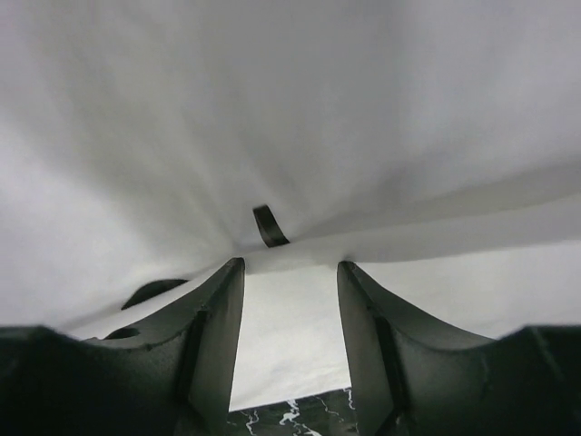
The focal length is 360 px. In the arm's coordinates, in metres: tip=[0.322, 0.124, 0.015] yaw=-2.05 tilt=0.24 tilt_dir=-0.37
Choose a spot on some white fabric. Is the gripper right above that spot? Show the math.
White fabric: pixel (404, 133)
Where the gripper would land: (290, 256)
Offset right in the image ~ 0.039 m
Offset up in the image ~ 0.057 m
Image right, in the arm's axes = (cos(yaw), sin(yaw)) = (cos(-2.05), sin(-2.05)) = (-0.461, -0.887)
Image up, in the arm's axes = (-sin(yaw), cos(yaw)) = (0.887, -0.461)
Move = offset right * image right + offset up * image up = 0.039 * (-0.461, -0.887) + 0.057 * (0.887, -0.461) = (0.033, -0.061) m
Target = tip + move = (0.322, 0.124) + (0.033, -0.061) = (0.355, 0.063) m
Distance to move = sqrt(0.033**2 + (-0.061)**2) = 0.069 m
Lined up (within 0.02 m)? 0.069 >= 0.02, so no
